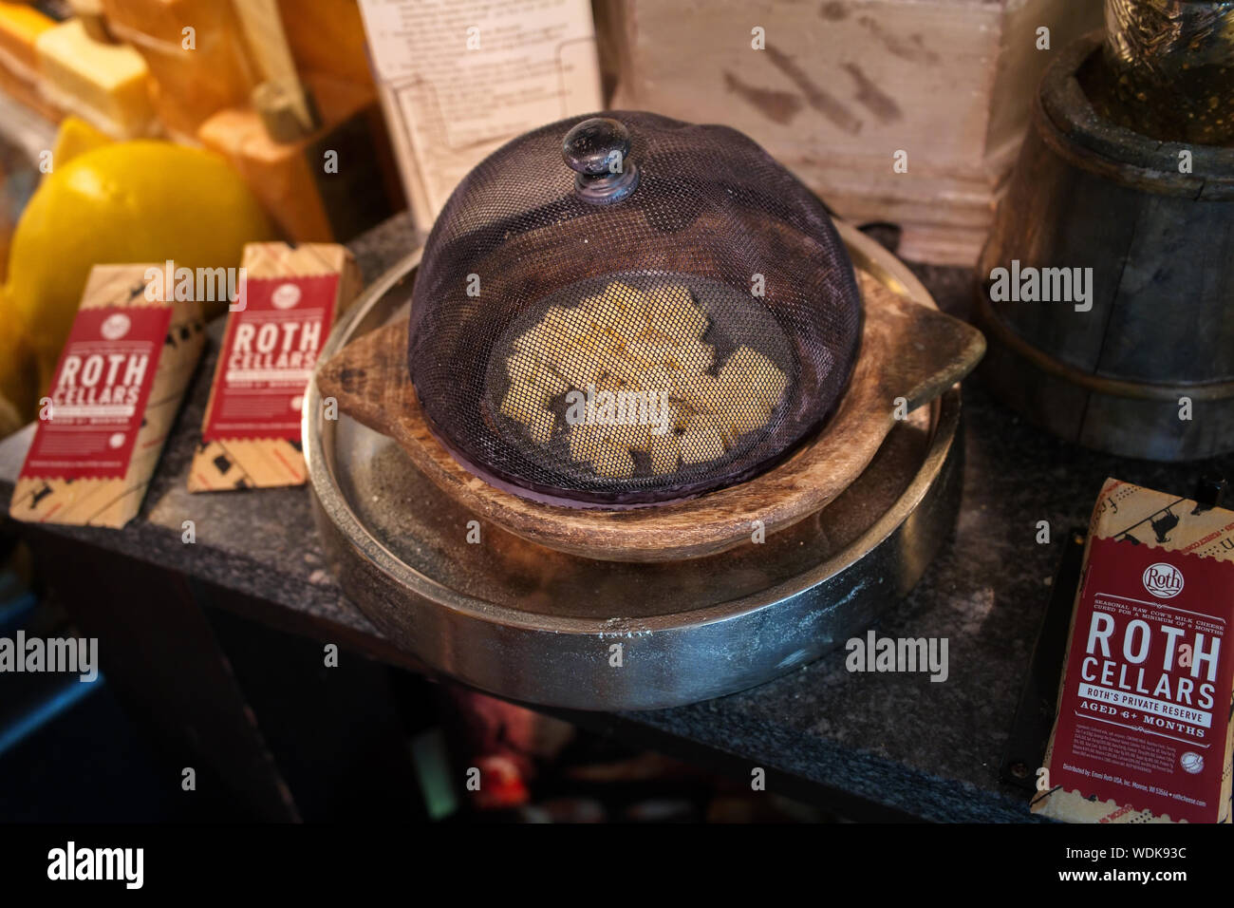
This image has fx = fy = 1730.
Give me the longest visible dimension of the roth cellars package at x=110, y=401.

143mm

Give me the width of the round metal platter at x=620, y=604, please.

266mm

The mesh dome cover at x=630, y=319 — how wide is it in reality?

194mm

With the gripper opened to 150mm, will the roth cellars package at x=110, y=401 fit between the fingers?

yes

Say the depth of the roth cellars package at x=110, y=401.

903mm

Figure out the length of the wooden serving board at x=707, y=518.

281mm

